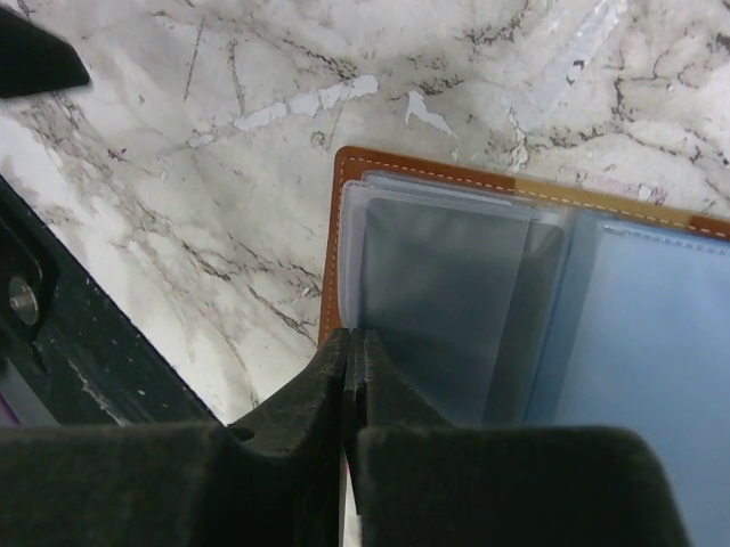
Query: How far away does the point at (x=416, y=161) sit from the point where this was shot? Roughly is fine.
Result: Approximately 0.15m.
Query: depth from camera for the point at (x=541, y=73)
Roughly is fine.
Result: Approximately 0.13m.
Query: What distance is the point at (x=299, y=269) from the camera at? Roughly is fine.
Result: Approximately 0.19m.
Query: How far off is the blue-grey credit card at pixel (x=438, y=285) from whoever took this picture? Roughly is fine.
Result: Approximately 0.15m.
